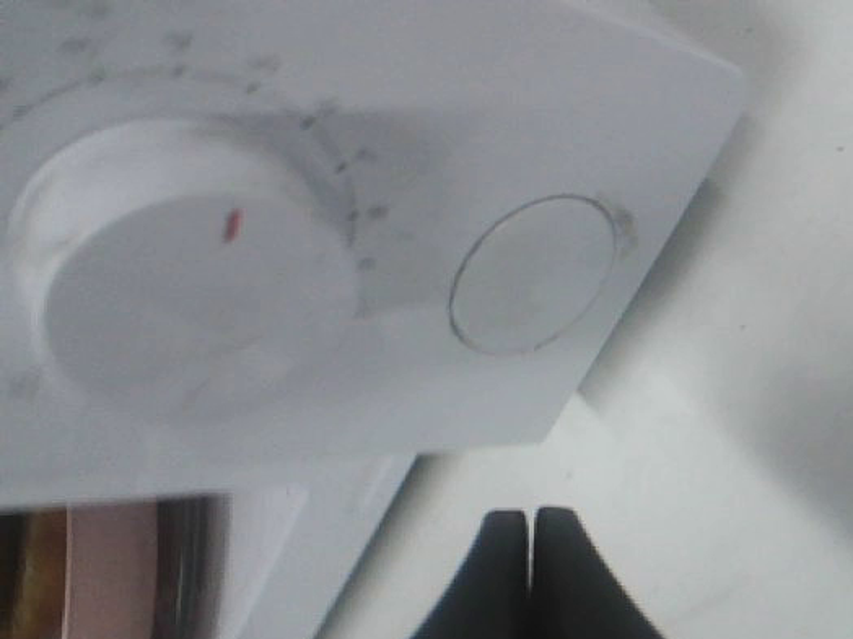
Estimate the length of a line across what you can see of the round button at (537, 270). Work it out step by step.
Real size ≈ 3.4 cm
Edges: (465, 343), (601, 207)
Size in the image = √((601 − 465)² + (343 − 207)²) = 192 px
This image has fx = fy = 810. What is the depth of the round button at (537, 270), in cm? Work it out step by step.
Depth = focal length × real size ÷ size in the image = 810 × 3.4 ÷ 192 = 14.3 cm
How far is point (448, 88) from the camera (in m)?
0.112
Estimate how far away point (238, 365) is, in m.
0.103
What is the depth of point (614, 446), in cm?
19.3
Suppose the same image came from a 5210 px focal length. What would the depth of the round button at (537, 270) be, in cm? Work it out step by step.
Depth = focal length × real size ÷ size in the image = 5210 × 3.4 ÷ 192 = 92.3 cm
